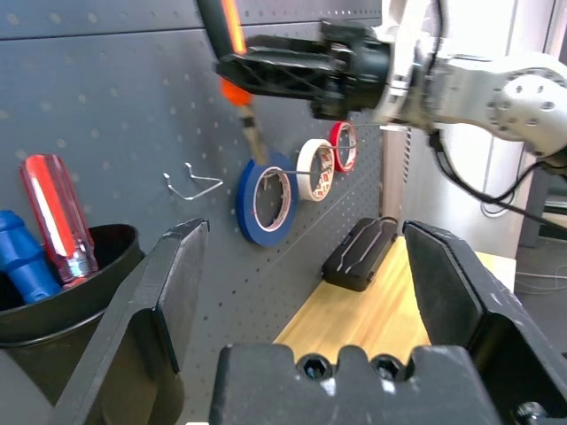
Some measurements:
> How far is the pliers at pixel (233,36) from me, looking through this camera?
I'd estimate 10.3 in.
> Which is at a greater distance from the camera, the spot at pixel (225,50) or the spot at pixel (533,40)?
The spot at pixel (533,40) is the more distant one.
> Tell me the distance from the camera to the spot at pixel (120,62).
Roughly 10.2 in from the viewpoint.
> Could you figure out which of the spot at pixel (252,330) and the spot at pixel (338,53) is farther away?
The spot at pixel (252,330) is the more distant one.
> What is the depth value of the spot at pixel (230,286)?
The spot at pixel (230,286) sits about 16.0 in away.
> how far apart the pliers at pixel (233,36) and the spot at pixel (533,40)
approx 35.2 in
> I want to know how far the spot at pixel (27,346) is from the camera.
Roughly 6.2 in from the viewpoint.
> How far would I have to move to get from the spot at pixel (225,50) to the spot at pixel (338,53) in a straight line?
~3.4 in
